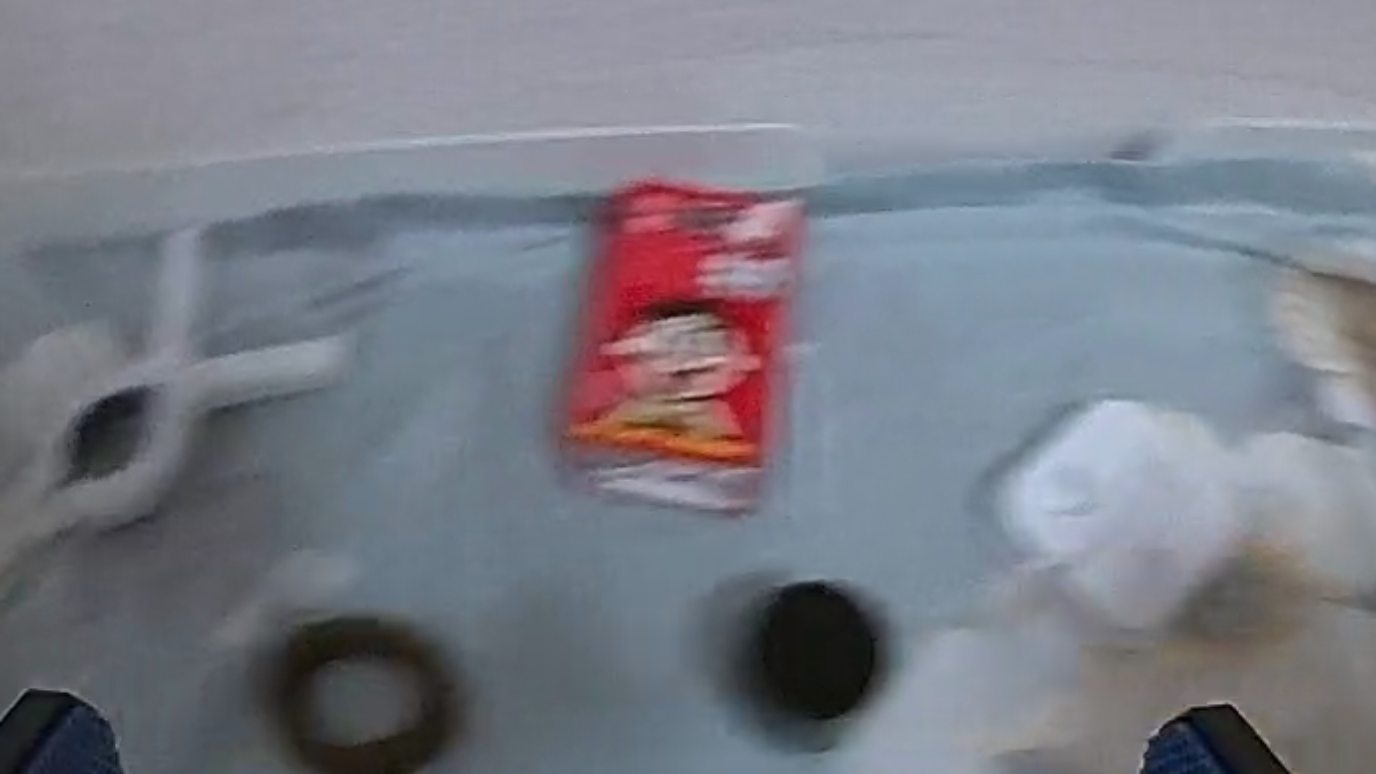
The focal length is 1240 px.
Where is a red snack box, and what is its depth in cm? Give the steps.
Pixel: (682, 349)
Opposite edges: (579, 329), (788, 358)
Span in the image = sqrt((788 - 579)^2 + (358 - 329)^2) = 211 px
Physical span ≈ 5.6 cm
Depth = focal length * physical span / span in the image = 1240 * 5.6 / 211 = 32.9 cm
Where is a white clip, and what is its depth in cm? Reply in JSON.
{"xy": [126, 418], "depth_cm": 33.2}
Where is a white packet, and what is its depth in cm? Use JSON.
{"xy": [1124, 510], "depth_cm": 31.0}
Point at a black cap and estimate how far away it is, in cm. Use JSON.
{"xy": [811, 649], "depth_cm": 29.2}
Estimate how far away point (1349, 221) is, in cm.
37.1
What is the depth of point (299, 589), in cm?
30.3
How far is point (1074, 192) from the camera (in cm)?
37.6
